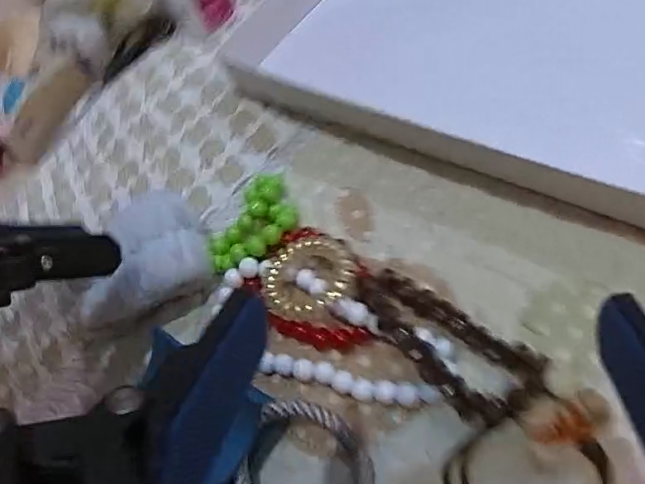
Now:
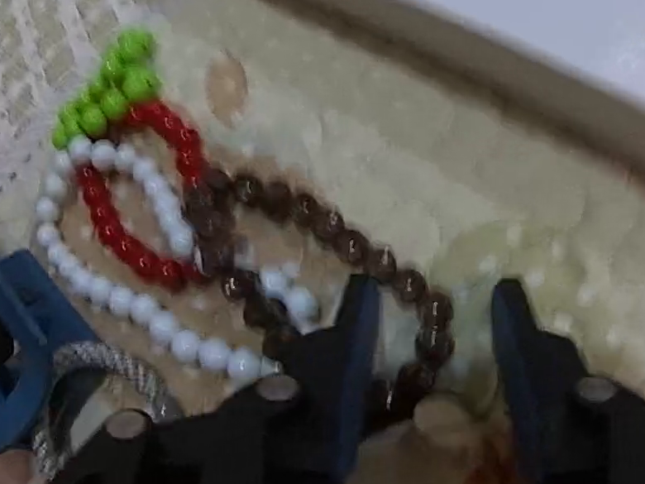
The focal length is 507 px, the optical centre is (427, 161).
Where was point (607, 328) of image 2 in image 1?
hidden
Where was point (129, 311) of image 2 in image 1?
[312, 374]
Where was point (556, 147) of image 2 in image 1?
[589, 227]
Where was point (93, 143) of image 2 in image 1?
[259, 262]
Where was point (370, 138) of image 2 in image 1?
[467, 239]
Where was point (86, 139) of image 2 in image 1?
[253, 259]
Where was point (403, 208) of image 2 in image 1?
[497, 280]
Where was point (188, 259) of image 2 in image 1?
[361, 326]
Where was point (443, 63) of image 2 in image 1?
[507, 182]
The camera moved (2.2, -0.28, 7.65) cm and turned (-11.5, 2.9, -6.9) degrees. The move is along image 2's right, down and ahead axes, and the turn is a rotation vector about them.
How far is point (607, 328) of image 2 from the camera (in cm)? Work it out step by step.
In image 1: hidden, so can't triangulate
Depth by eye ~ 12.2 cm
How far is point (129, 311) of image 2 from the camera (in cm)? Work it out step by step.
In image 1: (312, 374)
Lens distortion: too large to triangulate
Depth by eye ~ 12.5 cm
